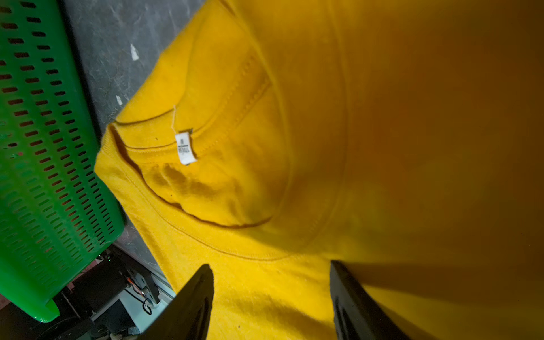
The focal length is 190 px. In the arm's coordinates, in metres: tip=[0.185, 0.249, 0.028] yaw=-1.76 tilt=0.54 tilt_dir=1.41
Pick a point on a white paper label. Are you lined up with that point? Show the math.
White paper label: at (187, 158)
Spot straight below the gripper: (277, 263)
Gap right in the image ≈ -0.056 m
Gap up in the image ≈ 0.044 m
Image right, in the arm's axes = (cos(yaw), sin(yaw)) = (cos(-1.76), sin(-1.76)) = (-0.188, -0.982)
Image up, in the arm's axes = (-sin(yaw), cos(yaw)) = (0.982, -0.188)
Move = gap right × image right + gap up × image up = -0.056 × (-0.188, -0.982) + 0.044 × (0.982, -0.188) = (0.054, 0.047) m
Goal = tip + move = (0.185, 0.249) + (0.054, 0.047) = (0.239, 0.296) m
Distance to move = √(0.054² + 0.047²) = 0.072 m
Lined up (within 0.02 m)? 0.072 ≥ 0.02, so no
